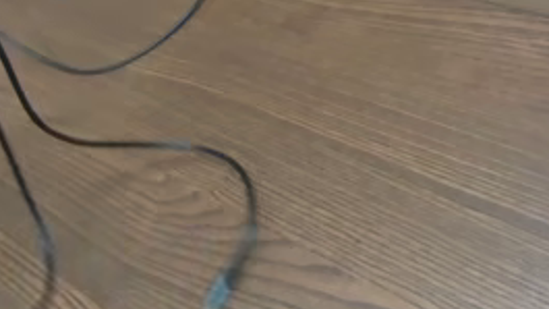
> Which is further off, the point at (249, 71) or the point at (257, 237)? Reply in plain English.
Ranking the point at (249, 71) and the point at (257, 237) by depth, the farther comes out as the point at (249, 71).
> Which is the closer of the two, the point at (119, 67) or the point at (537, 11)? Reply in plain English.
Between the point at (119, 67) and the point at (537, 11), the one that comes first in depth is the point at (537, 11).
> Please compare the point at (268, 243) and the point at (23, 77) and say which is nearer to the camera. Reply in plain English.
Between the point at (268, 243) and the point at (23, 77), the one that comes first in depth is the point at (268, 243).
